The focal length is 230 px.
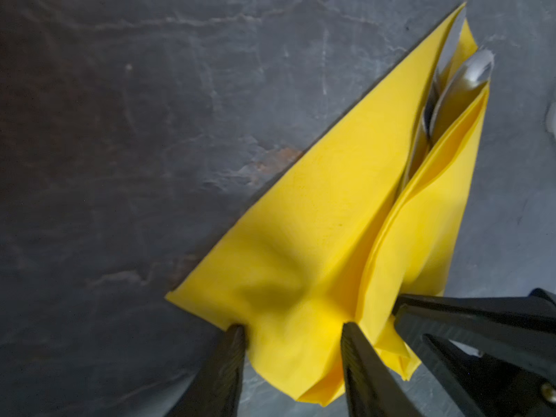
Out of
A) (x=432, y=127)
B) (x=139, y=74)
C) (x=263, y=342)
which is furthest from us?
(x=432, y=127)

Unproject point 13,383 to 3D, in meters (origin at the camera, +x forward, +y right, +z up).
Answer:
(0.068, -0.072, -0.044)

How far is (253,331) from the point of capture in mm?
99

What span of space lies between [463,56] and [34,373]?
22.8cm

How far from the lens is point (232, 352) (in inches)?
3.16

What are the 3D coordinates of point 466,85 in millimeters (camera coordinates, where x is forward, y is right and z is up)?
(118, 100, 61)

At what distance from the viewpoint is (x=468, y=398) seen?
117 millimetres

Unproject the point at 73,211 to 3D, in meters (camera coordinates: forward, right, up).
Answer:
(0.066, -0.055, -0.001)

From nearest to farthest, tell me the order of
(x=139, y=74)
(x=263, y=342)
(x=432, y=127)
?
(x=139, y=74) < (x=263, y=342) < (x=432, y=127)

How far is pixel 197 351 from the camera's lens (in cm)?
9.2

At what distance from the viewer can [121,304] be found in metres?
0.076

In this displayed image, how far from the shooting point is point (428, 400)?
0.220 m

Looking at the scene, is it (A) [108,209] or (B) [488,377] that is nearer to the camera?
(A) [108,209]

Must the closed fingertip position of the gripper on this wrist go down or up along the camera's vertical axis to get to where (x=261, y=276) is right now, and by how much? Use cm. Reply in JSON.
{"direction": "up", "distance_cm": 2.4}

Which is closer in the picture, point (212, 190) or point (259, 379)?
point (212, 190)

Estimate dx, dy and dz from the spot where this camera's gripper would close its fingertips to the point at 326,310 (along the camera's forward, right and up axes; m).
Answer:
(0.023, 0.021, 0.002)

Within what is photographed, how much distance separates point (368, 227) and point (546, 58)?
0.243 metres

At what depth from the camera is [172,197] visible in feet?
0.250

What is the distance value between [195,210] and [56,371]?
0.058 meters

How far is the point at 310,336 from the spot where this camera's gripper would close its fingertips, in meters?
0.026

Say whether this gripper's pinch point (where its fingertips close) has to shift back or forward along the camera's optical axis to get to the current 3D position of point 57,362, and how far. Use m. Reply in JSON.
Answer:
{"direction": "back", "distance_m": 0.023}

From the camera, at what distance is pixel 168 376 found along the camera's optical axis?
89 millimetres

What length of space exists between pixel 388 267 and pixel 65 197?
13.3 centimetres

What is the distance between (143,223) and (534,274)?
49.5 centimetres

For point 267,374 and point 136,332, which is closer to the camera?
point 136,332

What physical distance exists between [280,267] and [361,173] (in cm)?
5.7

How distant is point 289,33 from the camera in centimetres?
8.3
